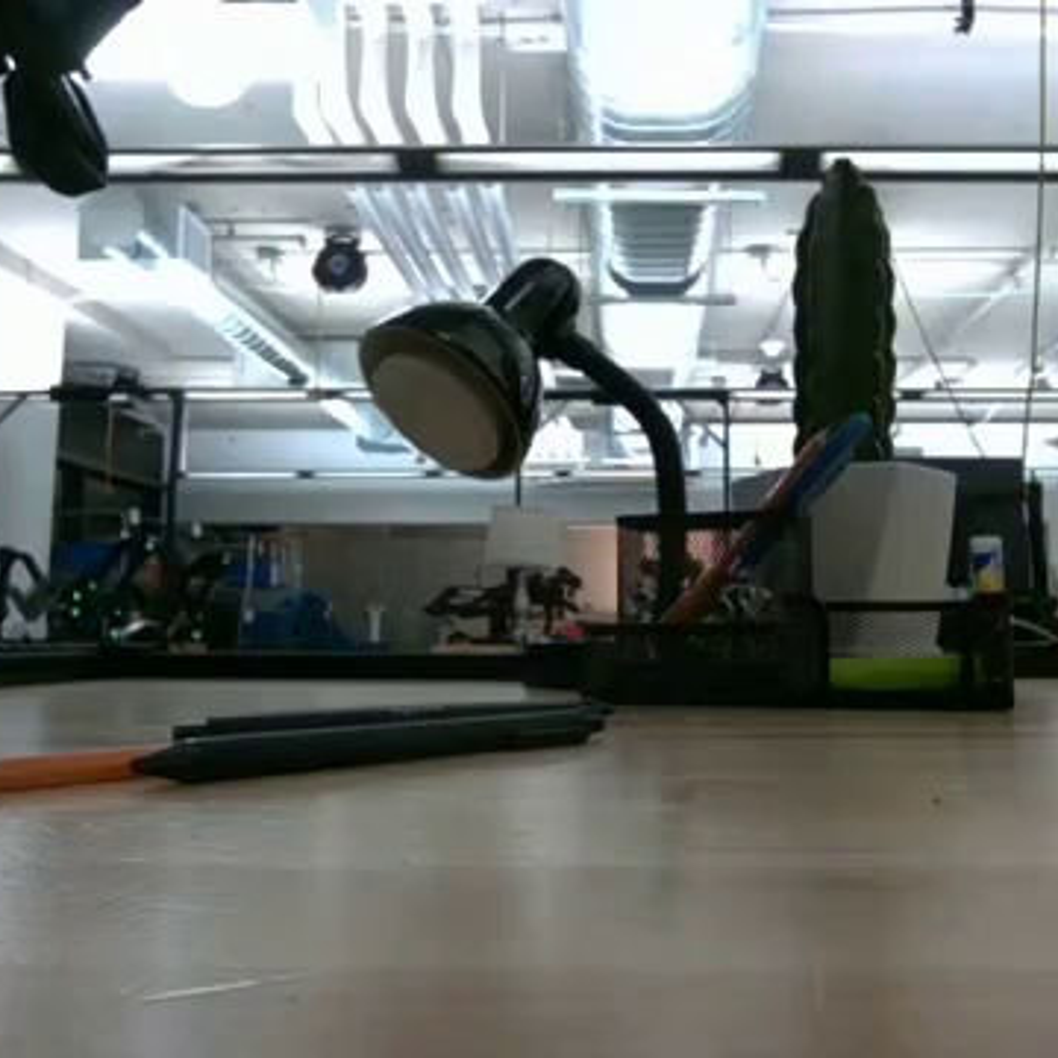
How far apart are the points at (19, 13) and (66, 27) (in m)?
0.025
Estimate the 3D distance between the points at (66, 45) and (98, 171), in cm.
6.8
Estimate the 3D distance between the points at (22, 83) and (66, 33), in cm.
6.6
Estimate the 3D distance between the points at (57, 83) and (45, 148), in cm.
3.1
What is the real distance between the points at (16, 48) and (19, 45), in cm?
0.2
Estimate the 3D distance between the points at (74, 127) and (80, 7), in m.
0.056
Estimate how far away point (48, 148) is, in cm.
46.9
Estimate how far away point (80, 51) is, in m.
0.436
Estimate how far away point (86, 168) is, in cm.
48.1
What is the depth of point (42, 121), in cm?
46.0
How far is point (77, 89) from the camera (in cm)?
50.1
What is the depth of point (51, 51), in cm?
43.7
